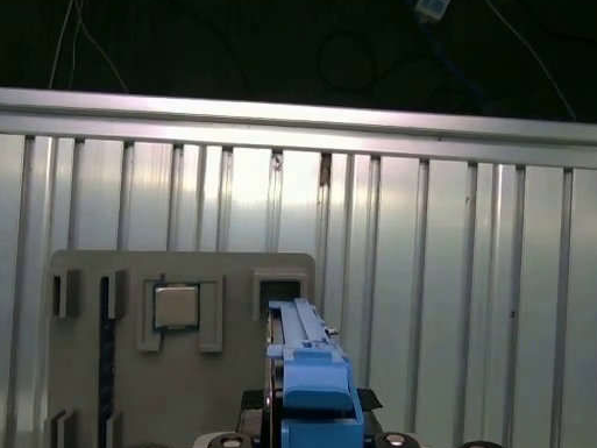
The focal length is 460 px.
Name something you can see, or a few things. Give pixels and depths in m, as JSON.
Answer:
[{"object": "small square chip", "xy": [177, 307], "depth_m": 0.347}, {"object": "disk", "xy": [310, 404], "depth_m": 0.120}]

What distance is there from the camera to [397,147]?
1.255 ft

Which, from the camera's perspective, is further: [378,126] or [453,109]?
[453,109]

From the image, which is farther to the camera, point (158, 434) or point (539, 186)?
point (539, 186)

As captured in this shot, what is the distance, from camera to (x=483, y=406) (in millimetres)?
379

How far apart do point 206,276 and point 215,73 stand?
98.1 centimetres

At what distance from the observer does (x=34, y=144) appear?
1.198ft

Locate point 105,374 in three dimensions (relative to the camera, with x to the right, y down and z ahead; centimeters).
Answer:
(-14.5, 11.2, 33.5)

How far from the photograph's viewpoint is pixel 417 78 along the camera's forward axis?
125.5 centimetres

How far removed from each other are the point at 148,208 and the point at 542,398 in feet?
1.169

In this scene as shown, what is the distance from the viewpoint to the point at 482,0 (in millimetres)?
1273

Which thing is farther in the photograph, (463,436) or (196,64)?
(196,64)

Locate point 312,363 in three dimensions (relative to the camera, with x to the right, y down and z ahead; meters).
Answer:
(0.004, 0.040, 0.132)

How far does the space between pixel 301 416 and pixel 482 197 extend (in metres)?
0.313

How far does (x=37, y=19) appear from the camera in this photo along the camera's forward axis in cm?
120.0

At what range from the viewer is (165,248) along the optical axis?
0.365m

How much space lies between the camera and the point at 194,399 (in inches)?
13.88

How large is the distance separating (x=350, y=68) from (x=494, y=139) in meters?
0.921
